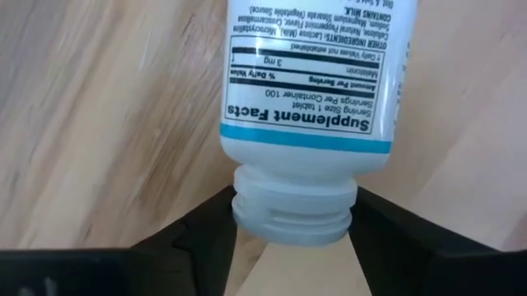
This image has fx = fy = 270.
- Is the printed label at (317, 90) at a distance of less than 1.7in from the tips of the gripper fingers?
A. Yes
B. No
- B
